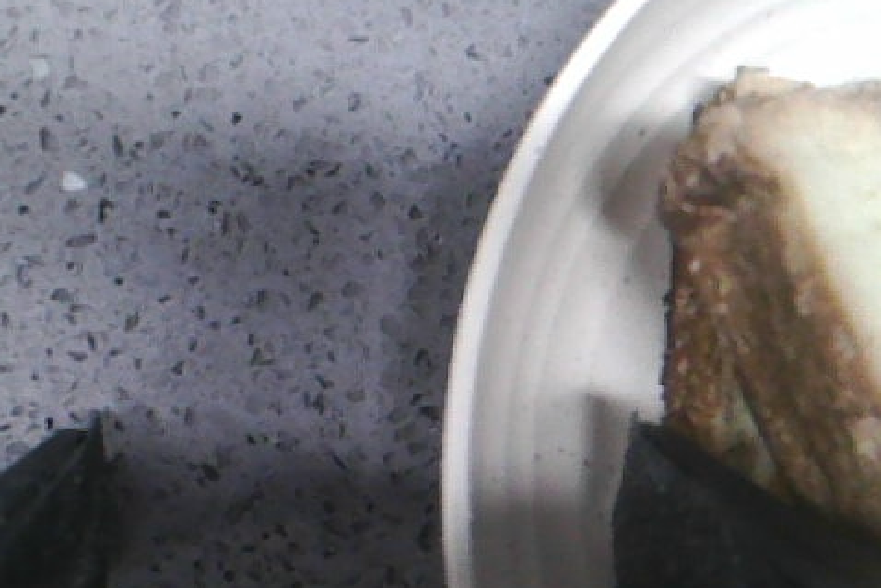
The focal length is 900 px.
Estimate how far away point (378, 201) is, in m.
0.137
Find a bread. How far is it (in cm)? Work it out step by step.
Location: (802, 194)
Endpoints: (801, 83), (801, 498)
Size in pixels = 498 − 83 = 415 px
Actual size ≈ 4.8 cm
Depth = focal length × actual size ÷ size in pixels = 900 × 4.8 ÷ 415 = 10.4 cm
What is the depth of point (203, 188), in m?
0.133
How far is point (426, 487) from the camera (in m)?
0.132
